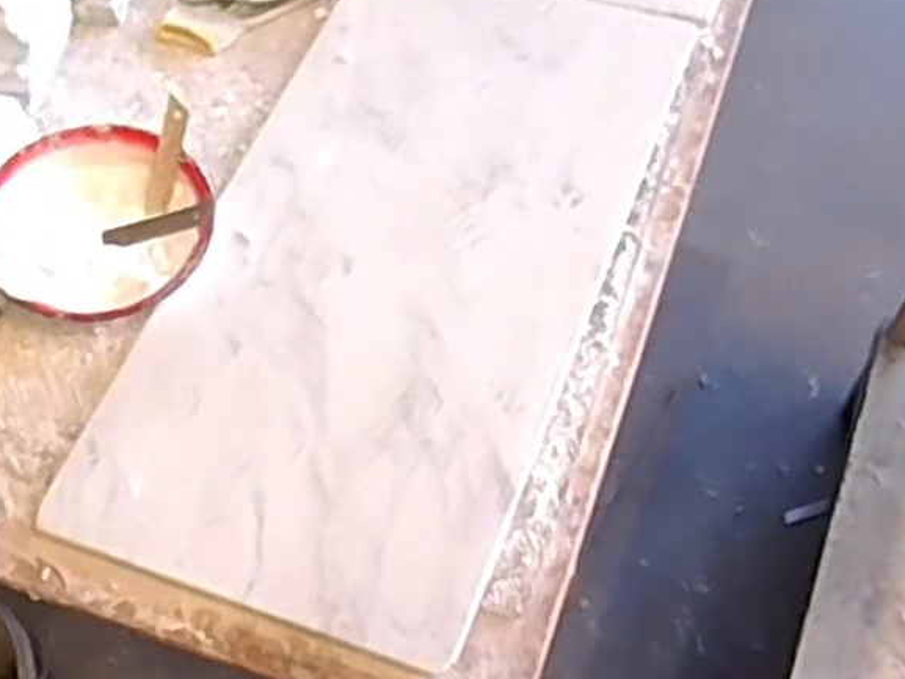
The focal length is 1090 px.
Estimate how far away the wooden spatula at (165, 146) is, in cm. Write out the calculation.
Opposite edges: (180, 98), (153, 216)
Actual span: about 9.3 cm
Apparent span = sqrt((180 - 153)^2 + (216 - 98)^2) = 121 px
Depth = focal length * actual span / apparent span = 1090 * 9.3 / 121 = 83.8 cm
